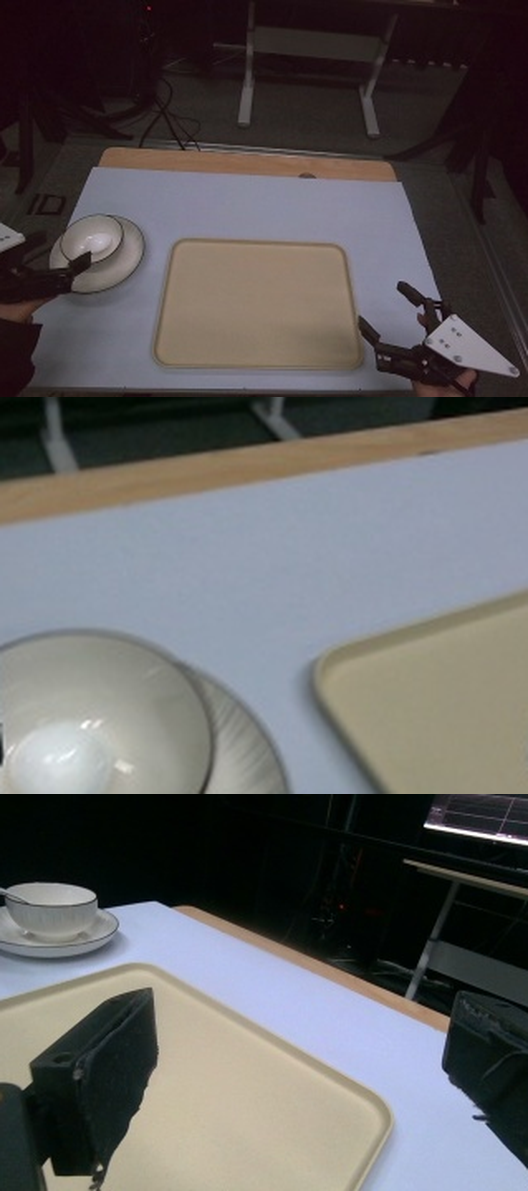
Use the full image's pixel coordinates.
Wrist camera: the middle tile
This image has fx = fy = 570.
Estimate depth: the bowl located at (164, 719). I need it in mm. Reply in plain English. The bowl located at (164, 719) sits 245mm from the camera.
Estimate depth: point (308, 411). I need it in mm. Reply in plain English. Point (308, 411) sits 2155mm from the camera.
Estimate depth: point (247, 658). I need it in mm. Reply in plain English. Point (247, 658) sits 349mm from the camera.
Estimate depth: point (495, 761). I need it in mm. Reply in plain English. Point (495, 761) sits 315mm from the camera.
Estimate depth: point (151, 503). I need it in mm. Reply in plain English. Point (151, 503) sits 465mm from the camera.
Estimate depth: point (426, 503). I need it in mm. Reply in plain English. Point (426, 503) sits 522mm from the camera.
